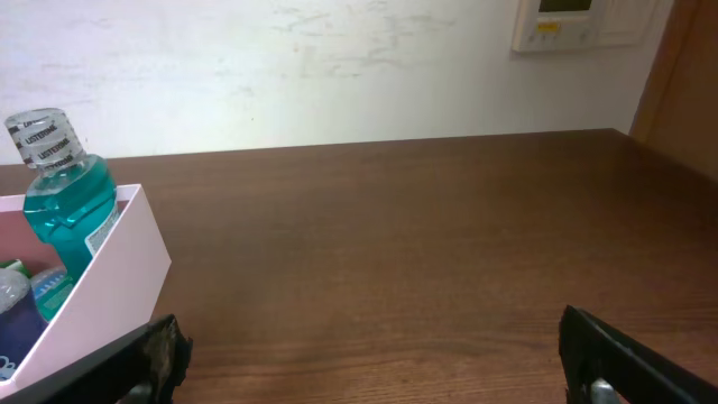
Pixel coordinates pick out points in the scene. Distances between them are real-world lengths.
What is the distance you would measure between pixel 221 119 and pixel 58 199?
0.381 metres

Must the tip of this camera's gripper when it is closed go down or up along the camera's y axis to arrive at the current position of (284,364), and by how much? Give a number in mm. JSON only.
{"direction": "down", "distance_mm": 88}

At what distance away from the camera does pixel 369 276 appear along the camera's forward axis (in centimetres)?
34.9

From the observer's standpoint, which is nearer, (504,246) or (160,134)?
(504,246)

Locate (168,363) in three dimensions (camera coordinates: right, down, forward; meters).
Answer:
(-0.046, 0.040, 0.089)

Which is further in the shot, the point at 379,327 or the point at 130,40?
the point at 130,40

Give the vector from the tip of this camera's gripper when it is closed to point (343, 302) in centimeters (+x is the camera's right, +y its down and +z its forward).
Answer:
(-1.0, 5.5, 22.9)

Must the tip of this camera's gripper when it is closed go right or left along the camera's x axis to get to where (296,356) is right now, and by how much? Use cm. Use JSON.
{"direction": "left", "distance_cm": 4.5}

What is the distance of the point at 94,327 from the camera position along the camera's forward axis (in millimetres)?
235

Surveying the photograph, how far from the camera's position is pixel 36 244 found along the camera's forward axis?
0.337 m

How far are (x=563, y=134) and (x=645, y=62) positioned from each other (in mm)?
167

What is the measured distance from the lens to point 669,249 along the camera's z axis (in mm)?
378

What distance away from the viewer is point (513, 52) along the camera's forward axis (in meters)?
0.576

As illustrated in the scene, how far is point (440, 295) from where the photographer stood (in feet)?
1.078

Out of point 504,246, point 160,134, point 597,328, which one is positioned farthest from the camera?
point 160,134

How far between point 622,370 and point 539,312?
27.1cm

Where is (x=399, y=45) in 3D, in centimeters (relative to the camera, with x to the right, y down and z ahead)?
(6.8, -23.8, 55.6)

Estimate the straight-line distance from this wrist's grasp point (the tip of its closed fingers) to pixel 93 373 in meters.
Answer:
0.056

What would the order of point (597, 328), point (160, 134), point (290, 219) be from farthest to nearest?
point (160, 134), point (290, 219), point (597, 328)

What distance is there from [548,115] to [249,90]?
51.1cm

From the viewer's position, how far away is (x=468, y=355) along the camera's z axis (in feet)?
0.905

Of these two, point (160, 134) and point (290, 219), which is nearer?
point (290, 219)

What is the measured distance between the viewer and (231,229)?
41.9 cm

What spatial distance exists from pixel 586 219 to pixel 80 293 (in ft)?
1.596

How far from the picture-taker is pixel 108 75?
53.6 centimetres

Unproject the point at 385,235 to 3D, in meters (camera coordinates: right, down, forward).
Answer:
(0.033, 0.038, 0.404)

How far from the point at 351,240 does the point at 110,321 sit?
225 millimetres
